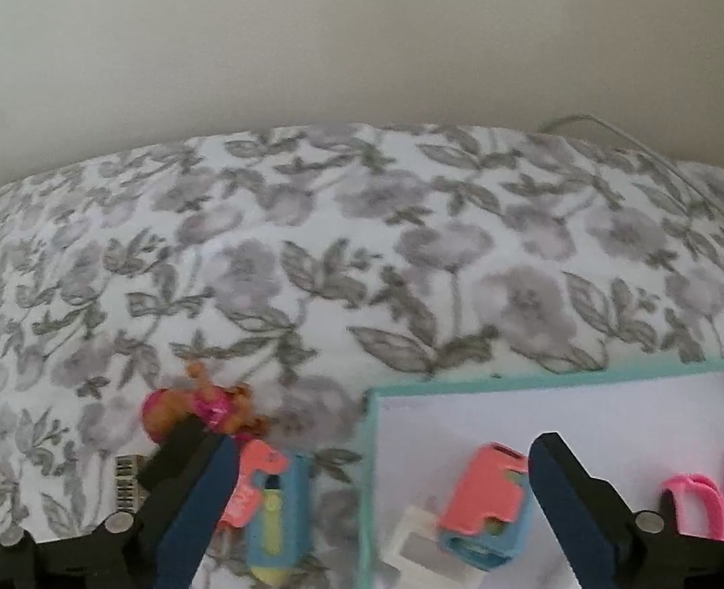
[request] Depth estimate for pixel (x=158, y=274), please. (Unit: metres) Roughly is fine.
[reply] 0.33 metres
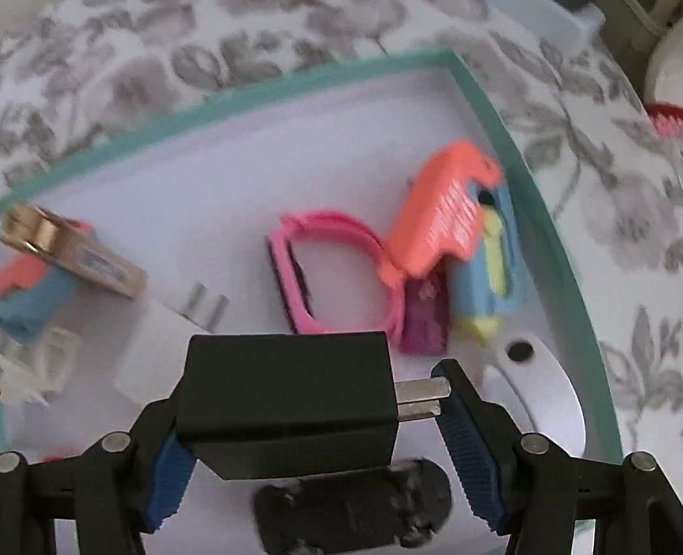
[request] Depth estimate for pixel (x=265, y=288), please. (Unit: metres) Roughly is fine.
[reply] 0.18 metres
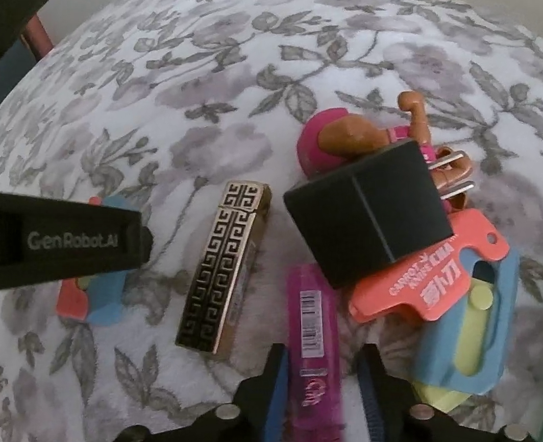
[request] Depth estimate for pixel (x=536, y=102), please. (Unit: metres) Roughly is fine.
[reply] 0.16 metres
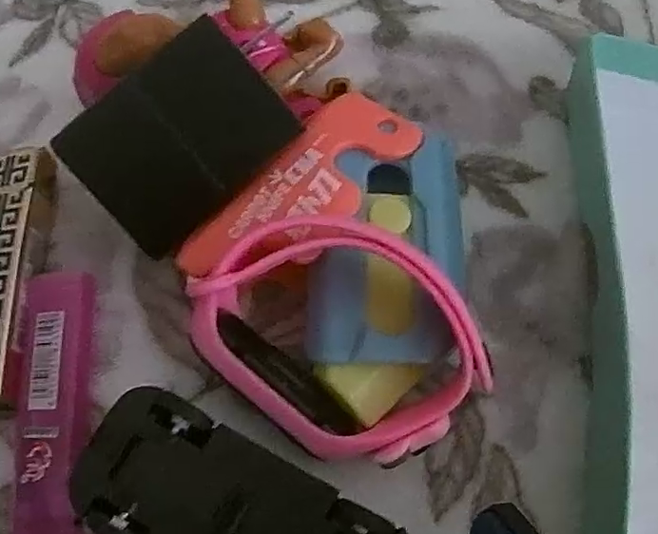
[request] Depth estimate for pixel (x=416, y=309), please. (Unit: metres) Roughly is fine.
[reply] 0.13 metres
